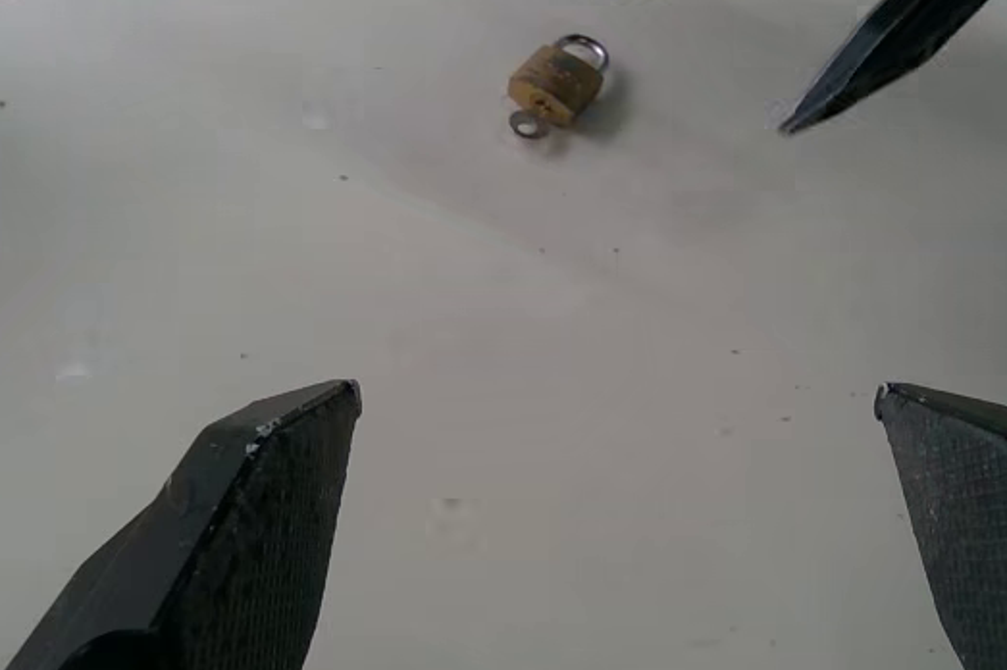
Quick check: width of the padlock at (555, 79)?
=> 2.3 centimeters
